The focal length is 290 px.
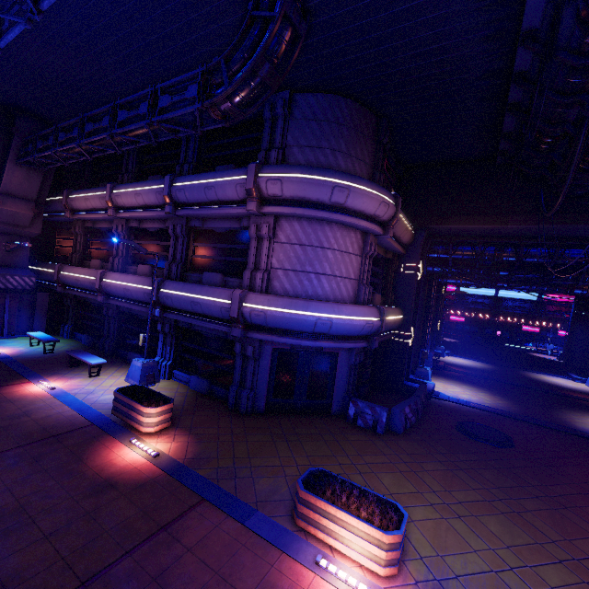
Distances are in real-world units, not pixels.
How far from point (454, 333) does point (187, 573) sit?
63.9 metres

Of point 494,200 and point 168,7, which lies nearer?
point 168,7

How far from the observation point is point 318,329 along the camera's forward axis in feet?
34.3

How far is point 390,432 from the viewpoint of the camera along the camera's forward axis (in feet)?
37.2

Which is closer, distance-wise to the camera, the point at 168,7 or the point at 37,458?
the point at 37,458

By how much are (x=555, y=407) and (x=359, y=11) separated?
2185 centimetres

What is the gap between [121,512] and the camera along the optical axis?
6.09 m

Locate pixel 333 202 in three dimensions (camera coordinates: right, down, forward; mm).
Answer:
(1398, -3272, 10523)

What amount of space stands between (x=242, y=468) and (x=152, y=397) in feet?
13.0

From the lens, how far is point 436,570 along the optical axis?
18.5 ft

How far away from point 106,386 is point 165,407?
470cm

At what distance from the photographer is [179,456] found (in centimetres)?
816

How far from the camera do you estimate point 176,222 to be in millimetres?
14039

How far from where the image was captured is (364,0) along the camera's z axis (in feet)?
25.1

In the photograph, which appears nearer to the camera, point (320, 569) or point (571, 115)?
point (320, 569)

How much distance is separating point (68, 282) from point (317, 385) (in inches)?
643

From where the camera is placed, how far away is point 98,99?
13.9 metres

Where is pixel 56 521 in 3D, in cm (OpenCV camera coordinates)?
(-459, 438, 568)

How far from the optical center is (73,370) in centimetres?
1362

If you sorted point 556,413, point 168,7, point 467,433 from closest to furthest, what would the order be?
point 168,7, point 467,433, point 556,413

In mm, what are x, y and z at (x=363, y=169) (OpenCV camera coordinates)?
(2787, -5002, 11812)

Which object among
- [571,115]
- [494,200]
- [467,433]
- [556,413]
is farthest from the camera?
[556,413]

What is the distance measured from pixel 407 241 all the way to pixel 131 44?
14270 millimetres
